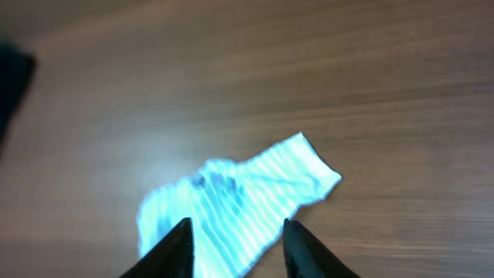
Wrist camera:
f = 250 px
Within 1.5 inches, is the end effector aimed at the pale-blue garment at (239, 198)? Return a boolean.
false
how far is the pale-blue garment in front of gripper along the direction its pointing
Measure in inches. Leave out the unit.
5.6
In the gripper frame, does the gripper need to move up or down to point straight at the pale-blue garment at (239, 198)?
down
